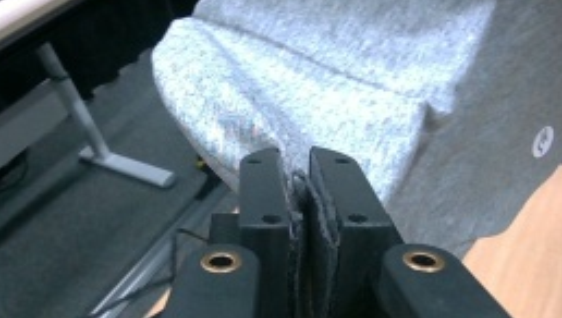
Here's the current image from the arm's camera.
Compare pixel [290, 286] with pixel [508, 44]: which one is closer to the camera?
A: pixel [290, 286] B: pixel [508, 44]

A

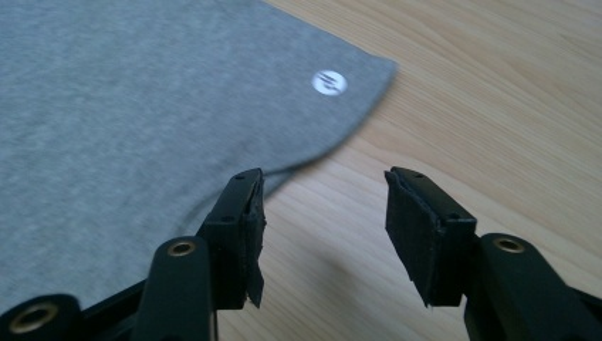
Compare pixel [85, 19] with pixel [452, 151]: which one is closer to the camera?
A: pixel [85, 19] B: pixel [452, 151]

B

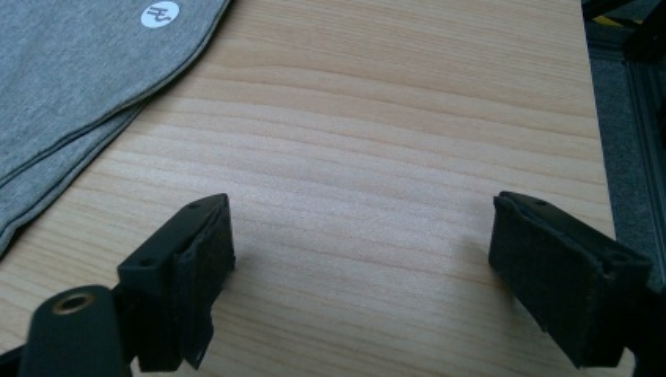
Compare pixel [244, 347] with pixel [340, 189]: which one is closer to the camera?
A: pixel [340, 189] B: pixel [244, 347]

B

